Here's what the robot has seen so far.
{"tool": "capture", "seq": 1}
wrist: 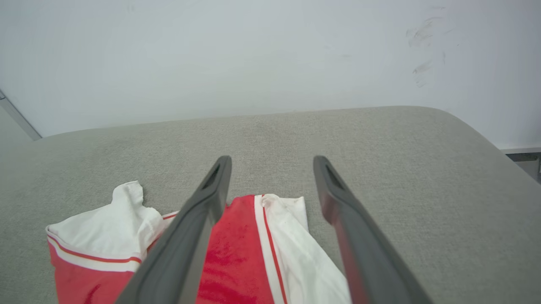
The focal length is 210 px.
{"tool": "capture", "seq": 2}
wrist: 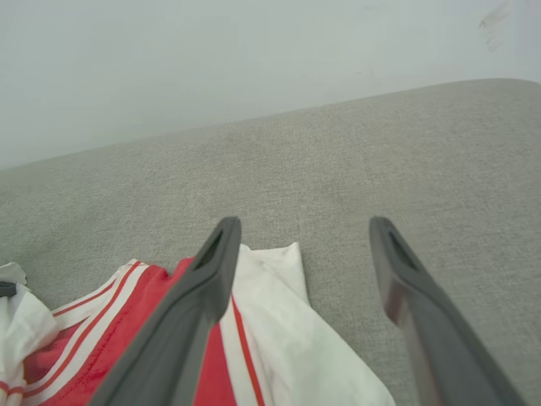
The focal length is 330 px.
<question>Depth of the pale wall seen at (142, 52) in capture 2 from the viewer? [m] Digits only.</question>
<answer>0.565</answer>
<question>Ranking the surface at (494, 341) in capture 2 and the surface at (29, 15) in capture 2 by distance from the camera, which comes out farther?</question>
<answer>surface at (29, 15) in capture 2</answer>
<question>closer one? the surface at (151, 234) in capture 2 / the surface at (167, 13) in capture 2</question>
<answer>surface at (151, 234) in capture 2</answer>
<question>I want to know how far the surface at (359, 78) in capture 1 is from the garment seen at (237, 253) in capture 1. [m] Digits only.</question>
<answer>0.564</answer>
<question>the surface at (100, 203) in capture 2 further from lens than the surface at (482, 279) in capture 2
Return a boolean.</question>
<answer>True</answer>
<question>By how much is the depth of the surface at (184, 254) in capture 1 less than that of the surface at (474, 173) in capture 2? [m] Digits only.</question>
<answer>0.194</answer>
